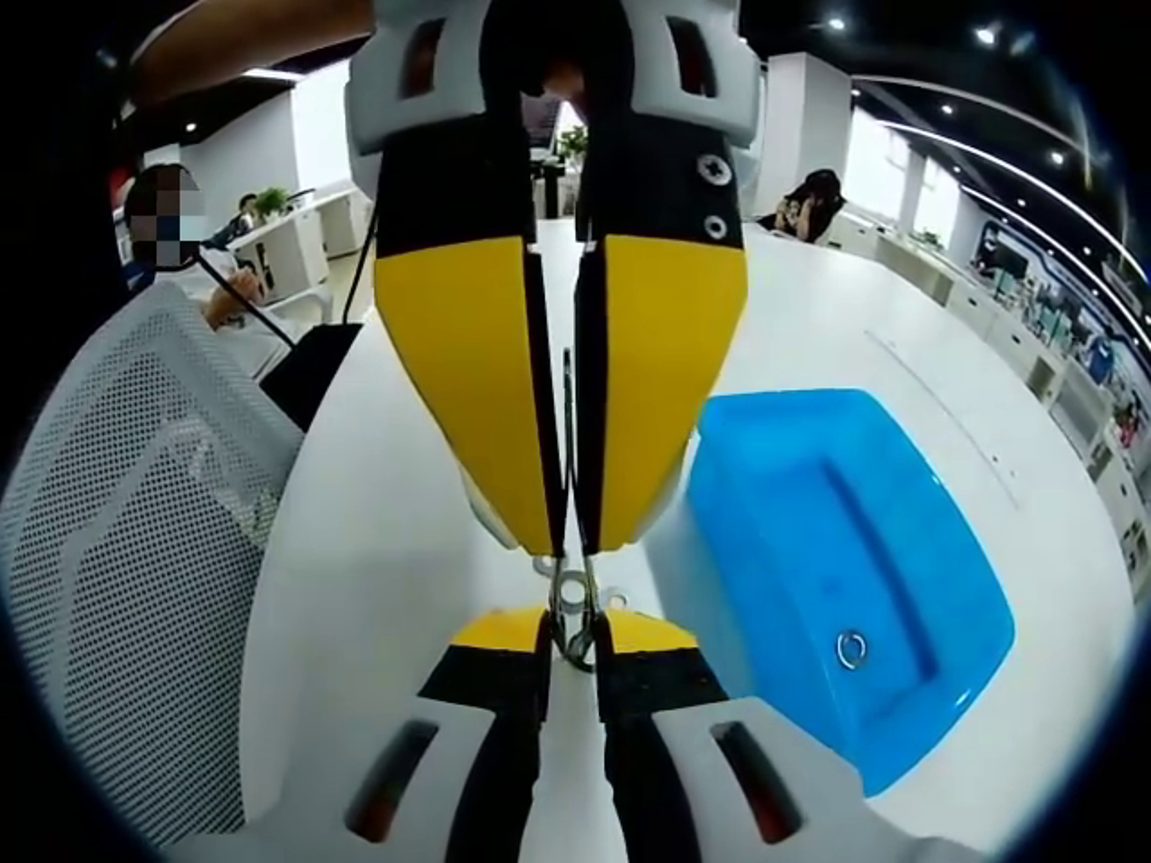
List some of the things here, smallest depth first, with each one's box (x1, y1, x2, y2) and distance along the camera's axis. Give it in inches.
metal ring: [696, 153, 732, 187], 1.7 in
white cabinet: [228, 210, 329, 298], 84.9 in
white cabinet: [822, 212, 879, 261], 88.3 in
green potted plant: [556, 126, 588, 169], 90.7 in
white cabinet: [315, 191, 369, 259], 110.9 in

